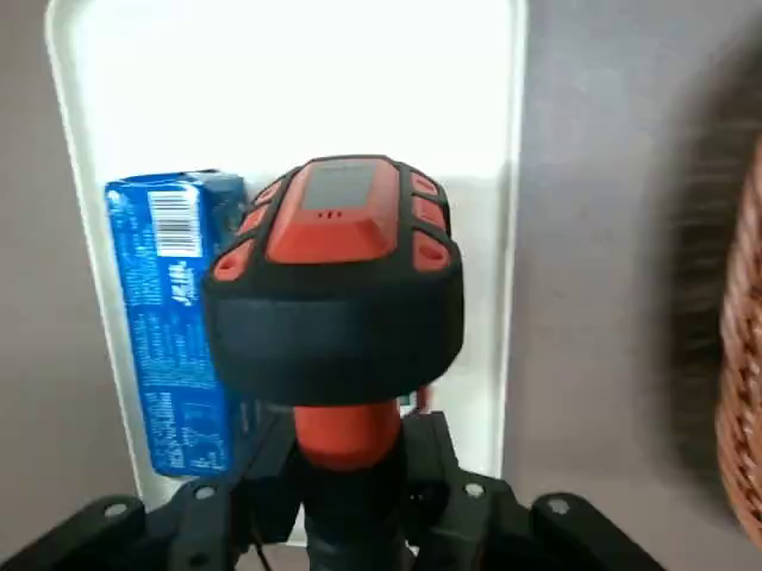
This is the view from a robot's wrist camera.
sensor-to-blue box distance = 0.235 m
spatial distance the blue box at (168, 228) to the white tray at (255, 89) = 0.097 m
